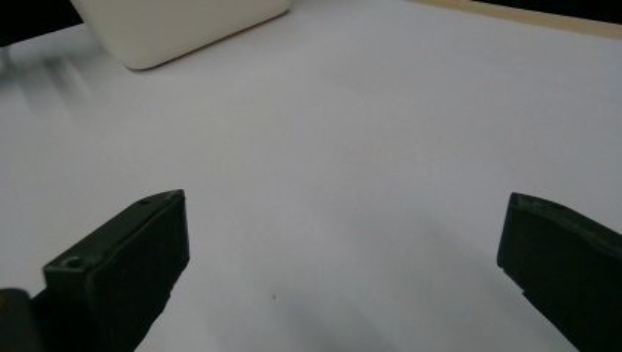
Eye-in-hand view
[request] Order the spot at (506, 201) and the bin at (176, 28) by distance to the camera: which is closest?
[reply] The spot at (506, 201), I think.
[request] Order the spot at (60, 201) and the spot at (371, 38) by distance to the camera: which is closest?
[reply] The spot at (60, 201), I think.
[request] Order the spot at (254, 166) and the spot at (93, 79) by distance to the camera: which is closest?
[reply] The spot at (254, 166), I think.
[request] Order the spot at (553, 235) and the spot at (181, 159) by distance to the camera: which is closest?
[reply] The spot at (553, 235), I think.
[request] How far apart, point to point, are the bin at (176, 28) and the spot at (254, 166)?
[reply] Around 23.1 cm.
